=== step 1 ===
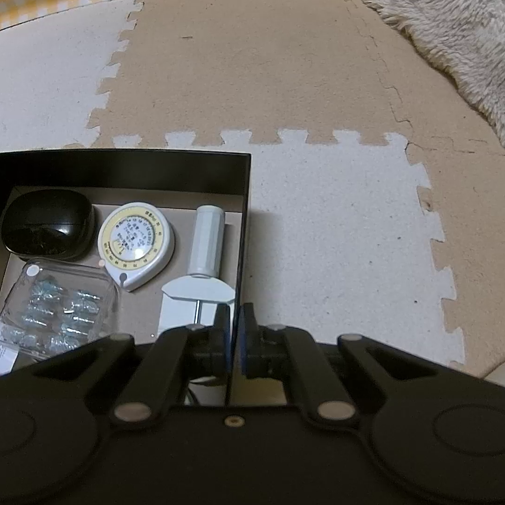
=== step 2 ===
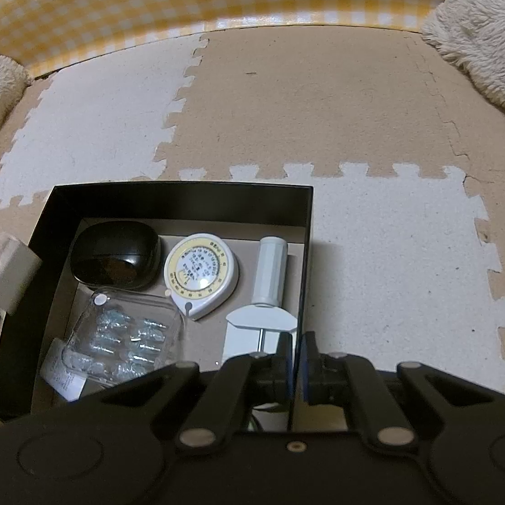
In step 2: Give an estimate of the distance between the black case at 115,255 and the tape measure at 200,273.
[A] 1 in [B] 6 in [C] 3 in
C
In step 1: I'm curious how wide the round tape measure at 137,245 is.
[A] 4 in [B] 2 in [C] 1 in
B
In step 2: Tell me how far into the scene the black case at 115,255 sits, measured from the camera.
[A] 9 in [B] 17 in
A
